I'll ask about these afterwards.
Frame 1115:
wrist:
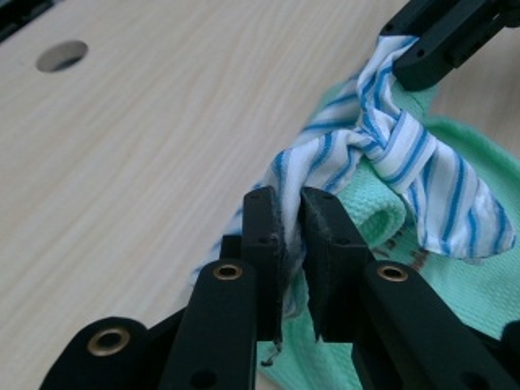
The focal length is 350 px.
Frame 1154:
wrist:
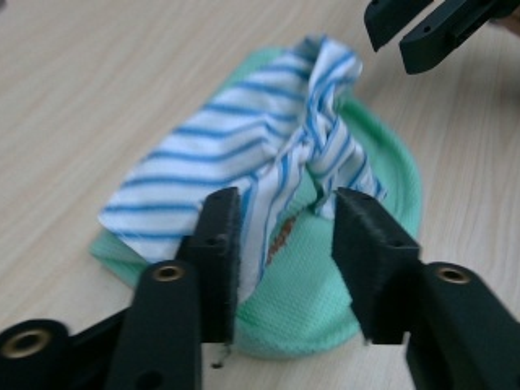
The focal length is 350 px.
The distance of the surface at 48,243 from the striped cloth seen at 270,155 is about 12.8cm.
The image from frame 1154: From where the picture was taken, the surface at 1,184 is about 20.4cm away.
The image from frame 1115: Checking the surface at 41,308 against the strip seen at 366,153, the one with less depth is the strip seen at 366,153.
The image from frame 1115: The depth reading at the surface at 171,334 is 6.4cm.
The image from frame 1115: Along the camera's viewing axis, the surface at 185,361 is 5.1cm out.
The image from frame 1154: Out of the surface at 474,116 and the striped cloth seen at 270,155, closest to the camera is the striped cloth seen at 270,155.
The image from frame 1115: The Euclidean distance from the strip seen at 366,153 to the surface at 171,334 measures 8.0cm.
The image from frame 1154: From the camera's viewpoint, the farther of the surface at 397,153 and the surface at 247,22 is the surface at 247,22.
